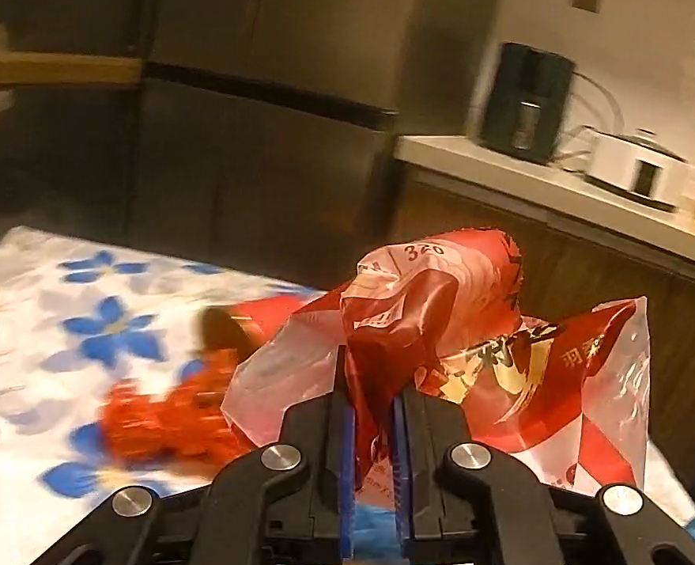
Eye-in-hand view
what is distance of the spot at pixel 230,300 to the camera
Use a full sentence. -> In camera coordinates, the spot at pixel 230,300 has a depth of 20.0 inches.
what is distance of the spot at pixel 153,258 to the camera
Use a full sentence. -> In camera coordinates, the spot at pixel 153,258 has a depth of 22.0 inches.
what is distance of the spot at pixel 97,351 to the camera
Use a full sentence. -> In camera coordinates, the spot at pixel 97,351 has a depth of 14.3 inches.
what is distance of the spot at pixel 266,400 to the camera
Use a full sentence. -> In camera coordinates, the spot at pixel 266,400 has a depth of 5.0 inches.
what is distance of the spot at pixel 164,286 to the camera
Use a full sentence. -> In camera coordinates, the spot at pixel 164,286 has a depth of 19.6 inches.
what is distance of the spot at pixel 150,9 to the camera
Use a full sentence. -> In camera coordinates, the spot at pixel 150,9 has a depth of 42.9 inches.
